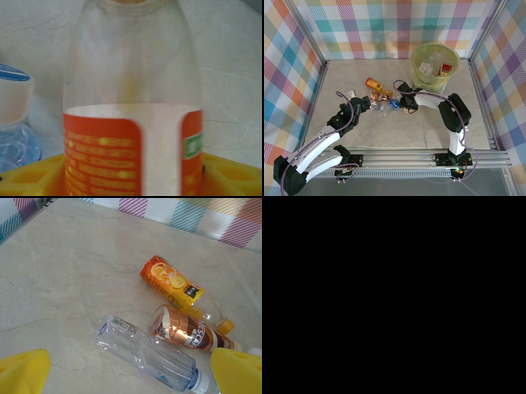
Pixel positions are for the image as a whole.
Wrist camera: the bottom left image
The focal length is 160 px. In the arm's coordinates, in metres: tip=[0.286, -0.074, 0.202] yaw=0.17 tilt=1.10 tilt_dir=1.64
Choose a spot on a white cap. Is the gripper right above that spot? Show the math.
White cap: pixel (200, 383)
Spot straight below the gripper: (105, 391)
Error right in the image ≈ 0.132 m
Error up in the image ≈ 0.009 m
Image right, in the arm's axes = (cos(yaw), sin(yaw)) = (cos(0.17), sin(0.17)) = (0.986, 0.169)
Image up, in the arm's axes = (-sin(yaw), cos(yaw)) = (-0.169, 0.986)
Move = error right × image right + error up × image up = 0.132 × (0.986, 0.169) + 0.009 × (-0.169, 0.986) = (0.129, 0.031) m
Goal = tip + move = (0.286, -0.074) + (0.129, 0.031) = (0.415, -0.043) m
Length of the move = √(0.129² + 0.031²) = 0.133 m
Lined up (within 0.02 m)? 0.133 ≥ 0.02, so no
